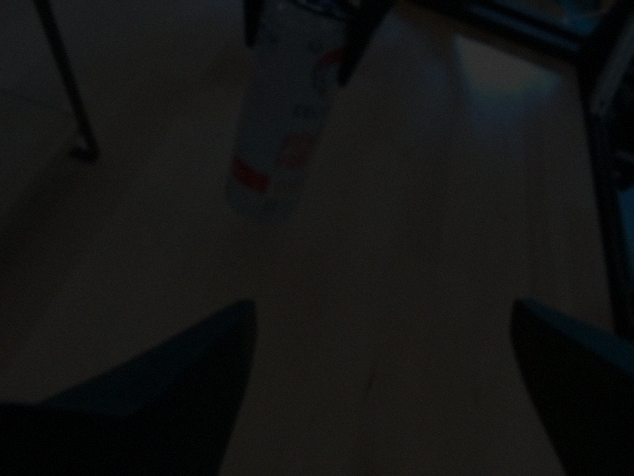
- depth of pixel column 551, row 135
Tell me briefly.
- The depth is 21.1 inches.
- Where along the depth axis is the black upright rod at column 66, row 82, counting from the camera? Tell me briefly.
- I'd say 12.2 inches.
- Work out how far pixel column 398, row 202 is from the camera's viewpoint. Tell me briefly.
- It's roughly 16.7 inches from the lens.
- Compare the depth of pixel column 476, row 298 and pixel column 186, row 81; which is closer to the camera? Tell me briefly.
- Pretty sure it's pixel column 476, row 298.
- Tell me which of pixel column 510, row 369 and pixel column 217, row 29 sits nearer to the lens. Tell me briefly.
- Pixel column 510, row 369, I think.
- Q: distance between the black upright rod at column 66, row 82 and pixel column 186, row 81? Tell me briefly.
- Best guess: 6.2 inches.
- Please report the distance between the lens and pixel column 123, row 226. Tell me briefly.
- 14.0 inches from the camera.
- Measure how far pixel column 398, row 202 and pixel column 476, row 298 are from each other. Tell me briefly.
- Best guess: 4.7 inches.
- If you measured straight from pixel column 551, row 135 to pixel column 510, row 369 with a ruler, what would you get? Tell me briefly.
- Around 13.2 inches.
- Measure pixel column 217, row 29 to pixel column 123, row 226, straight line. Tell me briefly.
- Around 11.0 inches.
